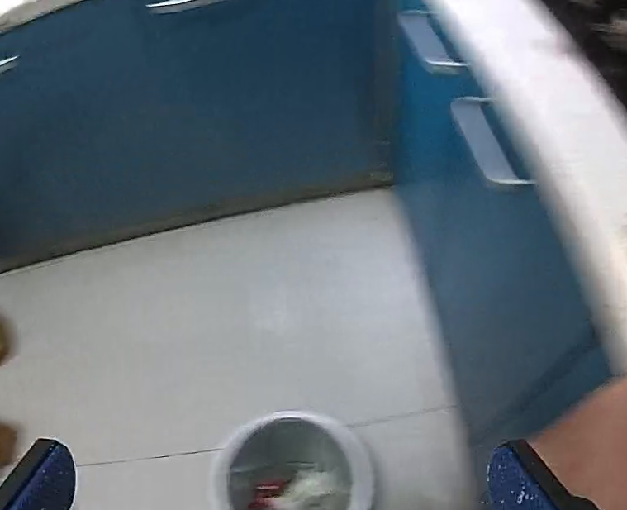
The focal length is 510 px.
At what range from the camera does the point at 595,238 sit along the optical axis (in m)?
0.358

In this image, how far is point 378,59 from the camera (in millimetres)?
934

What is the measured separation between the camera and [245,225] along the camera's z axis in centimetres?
131.3

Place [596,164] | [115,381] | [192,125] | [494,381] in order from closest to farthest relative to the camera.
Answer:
[596,164] → [494,381] → [192,125] → [115,381]

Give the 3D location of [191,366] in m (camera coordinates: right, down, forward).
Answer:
(-0.282, 0.257, 1.120)

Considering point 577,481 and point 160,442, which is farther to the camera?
point 160,442

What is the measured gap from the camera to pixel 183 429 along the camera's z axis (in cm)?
104.3

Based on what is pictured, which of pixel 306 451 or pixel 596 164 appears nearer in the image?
pixel 596 164

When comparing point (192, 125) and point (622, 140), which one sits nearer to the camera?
point (622, 140)

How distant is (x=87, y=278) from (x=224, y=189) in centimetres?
45.4

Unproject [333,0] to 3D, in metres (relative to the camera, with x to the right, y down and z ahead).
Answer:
(0.041, -0.445, 0.799)

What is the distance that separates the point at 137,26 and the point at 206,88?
0.196 m

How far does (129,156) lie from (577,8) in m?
0.895

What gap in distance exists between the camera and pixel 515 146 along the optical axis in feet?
1.541

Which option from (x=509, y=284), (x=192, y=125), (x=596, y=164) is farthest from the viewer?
(x=192, y=125)

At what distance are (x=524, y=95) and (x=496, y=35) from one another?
92 mm

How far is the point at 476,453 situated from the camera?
0.828 metres

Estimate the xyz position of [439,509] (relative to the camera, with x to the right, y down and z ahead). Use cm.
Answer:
(26.9, 51.8, 92.1)

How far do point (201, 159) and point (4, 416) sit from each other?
0.829m

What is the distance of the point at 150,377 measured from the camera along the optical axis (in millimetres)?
1112

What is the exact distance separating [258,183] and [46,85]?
1.837 ft

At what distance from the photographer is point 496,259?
24.12 inches

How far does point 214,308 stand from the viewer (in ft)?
3.919
